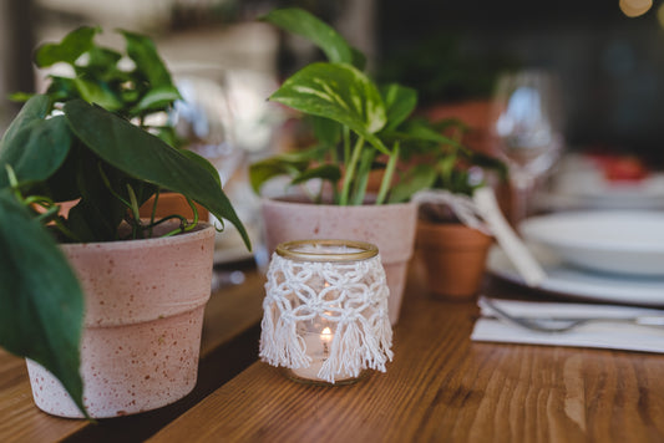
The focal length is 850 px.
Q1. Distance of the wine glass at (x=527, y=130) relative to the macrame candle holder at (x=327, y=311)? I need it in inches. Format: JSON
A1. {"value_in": 26.6}

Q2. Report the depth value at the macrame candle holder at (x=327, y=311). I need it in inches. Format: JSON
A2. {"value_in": 21.6}

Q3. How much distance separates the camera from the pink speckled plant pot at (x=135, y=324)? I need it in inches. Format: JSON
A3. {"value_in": 20.5}

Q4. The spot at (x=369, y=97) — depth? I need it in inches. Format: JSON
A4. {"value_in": 23.6}

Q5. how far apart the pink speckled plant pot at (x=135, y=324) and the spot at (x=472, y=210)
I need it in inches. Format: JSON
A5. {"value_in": 13.8}

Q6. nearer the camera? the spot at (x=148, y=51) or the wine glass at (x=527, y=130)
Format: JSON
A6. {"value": "spot at (x=148, y=51)"}

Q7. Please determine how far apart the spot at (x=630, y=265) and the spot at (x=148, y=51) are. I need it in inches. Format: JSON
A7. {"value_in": 17.7}

